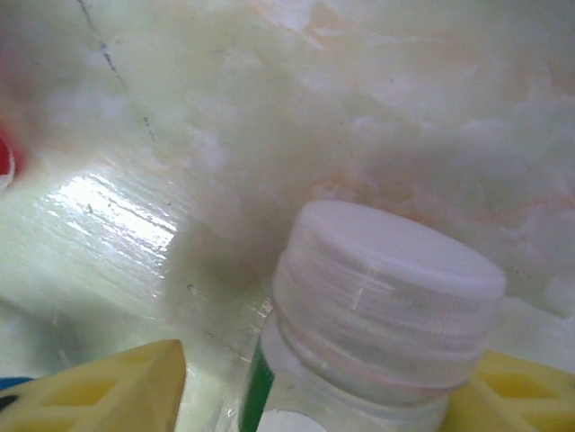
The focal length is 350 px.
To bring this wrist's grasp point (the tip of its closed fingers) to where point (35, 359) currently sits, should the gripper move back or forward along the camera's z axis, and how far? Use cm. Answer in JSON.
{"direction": "forward", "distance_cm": 1.9}

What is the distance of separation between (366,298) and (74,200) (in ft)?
0.278

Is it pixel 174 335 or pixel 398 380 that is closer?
pixel 398 380

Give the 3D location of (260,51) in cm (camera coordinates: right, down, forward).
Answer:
(-0.7, -4.0, 8.5)

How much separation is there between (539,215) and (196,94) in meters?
0.096

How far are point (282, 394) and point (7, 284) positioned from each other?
93mm

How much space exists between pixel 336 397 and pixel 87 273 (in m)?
0.081

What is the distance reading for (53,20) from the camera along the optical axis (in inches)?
3.37

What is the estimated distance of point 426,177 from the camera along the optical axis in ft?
0.300

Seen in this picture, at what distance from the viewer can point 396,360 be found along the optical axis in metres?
0.061

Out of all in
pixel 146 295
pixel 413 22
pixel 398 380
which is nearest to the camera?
pixel 398 380

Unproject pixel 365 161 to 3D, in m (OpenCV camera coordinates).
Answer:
(0.020, -0.014, 0.091)

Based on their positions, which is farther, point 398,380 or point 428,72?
point 428,72

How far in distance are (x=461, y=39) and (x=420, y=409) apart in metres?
0.082

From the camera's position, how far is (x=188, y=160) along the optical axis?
93 millimetres

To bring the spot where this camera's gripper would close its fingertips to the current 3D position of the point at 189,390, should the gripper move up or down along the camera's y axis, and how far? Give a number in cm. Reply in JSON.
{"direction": "down", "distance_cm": 2.0}

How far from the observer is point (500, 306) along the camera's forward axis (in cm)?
9.8

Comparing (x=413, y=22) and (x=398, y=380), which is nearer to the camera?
(x=398, y=380)

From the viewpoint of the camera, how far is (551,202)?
0.092m

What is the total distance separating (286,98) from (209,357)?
0.080m

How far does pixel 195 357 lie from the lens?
0.359 feet

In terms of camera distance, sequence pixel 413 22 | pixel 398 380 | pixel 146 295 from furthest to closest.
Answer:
1. pixel 146 295
2. pixel 413 22
3. pixel 398 380

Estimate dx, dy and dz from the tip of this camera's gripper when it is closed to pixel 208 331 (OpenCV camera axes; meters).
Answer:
(-0.027, -0.001, 0.014)

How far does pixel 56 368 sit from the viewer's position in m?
0.113

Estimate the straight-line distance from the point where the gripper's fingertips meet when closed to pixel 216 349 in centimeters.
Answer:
2.9

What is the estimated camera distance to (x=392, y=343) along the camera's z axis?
0.061m

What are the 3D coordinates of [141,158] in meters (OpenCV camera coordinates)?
(-0.040, -0.016, 0.094)
